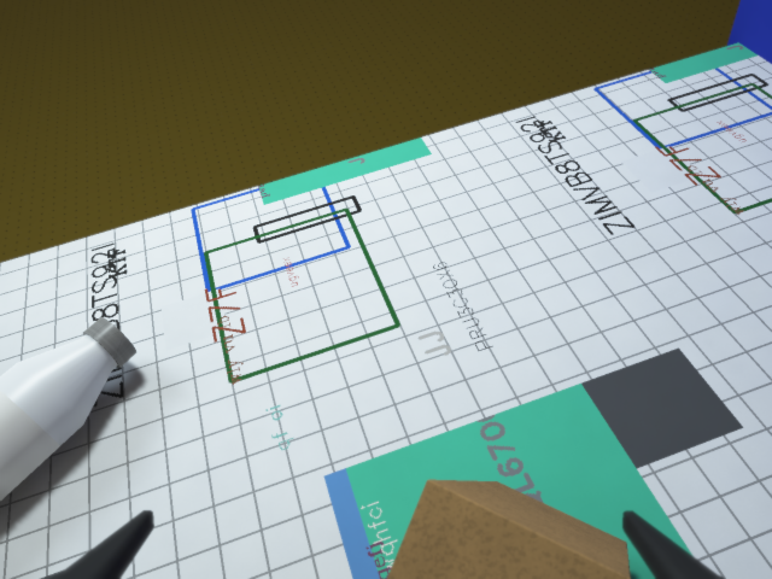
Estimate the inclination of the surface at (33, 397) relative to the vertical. roughly 55 degrees
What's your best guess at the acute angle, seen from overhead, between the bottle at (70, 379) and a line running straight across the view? roughly 53 degrees
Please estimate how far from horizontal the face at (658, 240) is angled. roughly 0 degrees
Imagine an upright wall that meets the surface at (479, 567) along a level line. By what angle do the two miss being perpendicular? roughly 27 degrees
